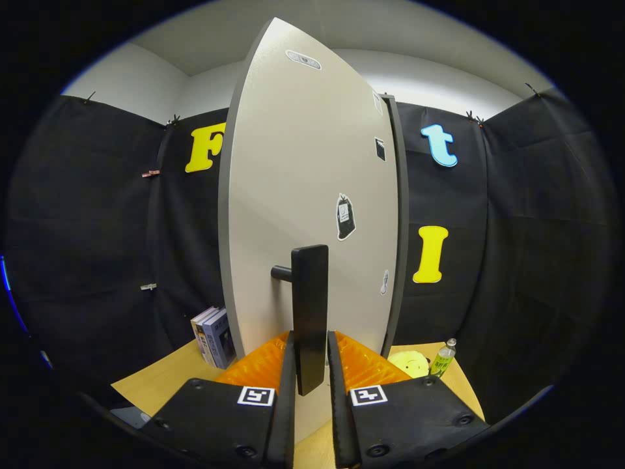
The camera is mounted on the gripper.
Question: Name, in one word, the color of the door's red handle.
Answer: Black

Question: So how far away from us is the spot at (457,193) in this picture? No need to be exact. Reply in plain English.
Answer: Maybe 856 millimetres.

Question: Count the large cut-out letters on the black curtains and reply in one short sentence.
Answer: There are three large letters.

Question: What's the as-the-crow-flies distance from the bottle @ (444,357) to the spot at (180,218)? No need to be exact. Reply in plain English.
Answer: Estimated: 1309 millimetres.

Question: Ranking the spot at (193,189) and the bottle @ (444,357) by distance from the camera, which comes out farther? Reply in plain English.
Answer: The spot at (193,189) is more distant.

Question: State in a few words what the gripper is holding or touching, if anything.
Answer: the black door handle

